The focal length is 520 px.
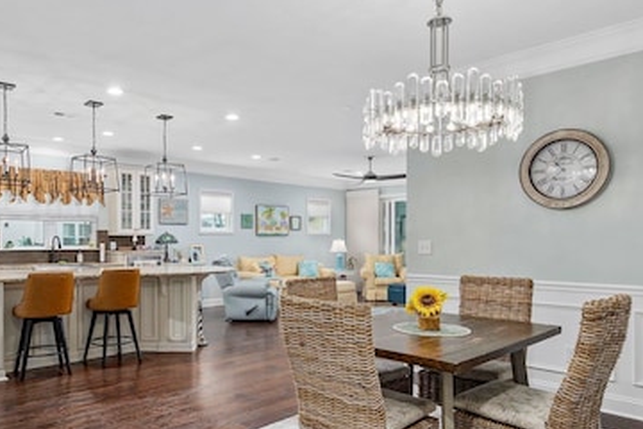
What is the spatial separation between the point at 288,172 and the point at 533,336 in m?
8.18

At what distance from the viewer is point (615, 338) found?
86.2 inches

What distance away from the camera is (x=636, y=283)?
380cm

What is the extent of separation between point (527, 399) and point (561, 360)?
73.5 inches

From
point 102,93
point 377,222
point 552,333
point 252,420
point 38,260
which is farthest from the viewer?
point 377,222

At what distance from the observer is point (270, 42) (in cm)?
378

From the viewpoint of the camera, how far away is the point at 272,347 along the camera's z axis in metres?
5.77

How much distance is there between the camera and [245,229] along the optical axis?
9.94 meters

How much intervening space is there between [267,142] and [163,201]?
2275 mm

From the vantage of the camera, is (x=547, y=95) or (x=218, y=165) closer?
(x=547, y=95)

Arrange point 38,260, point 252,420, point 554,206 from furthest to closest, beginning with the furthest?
point 38,260 > point 554,206 > point 252,420

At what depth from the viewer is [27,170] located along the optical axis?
457 centimetres

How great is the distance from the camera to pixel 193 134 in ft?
22.1

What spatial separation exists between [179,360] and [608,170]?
12.8 feet

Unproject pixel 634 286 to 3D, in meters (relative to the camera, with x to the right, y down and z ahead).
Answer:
(2.04, 0.50, 3.80)

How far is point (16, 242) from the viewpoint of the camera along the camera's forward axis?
6.69m

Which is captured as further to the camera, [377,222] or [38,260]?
[377,222]

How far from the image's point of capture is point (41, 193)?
18.4 feet

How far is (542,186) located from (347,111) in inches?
93.6

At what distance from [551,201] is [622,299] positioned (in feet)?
6.57

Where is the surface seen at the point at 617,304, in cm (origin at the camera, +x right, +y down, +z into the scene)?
(108, 35, 213)

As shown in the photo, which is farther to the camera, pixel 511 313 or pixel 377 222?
pixel 377 222

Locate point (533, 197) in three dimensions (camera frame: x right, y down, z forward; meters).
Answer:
(1.52, -0.11, 4.16)
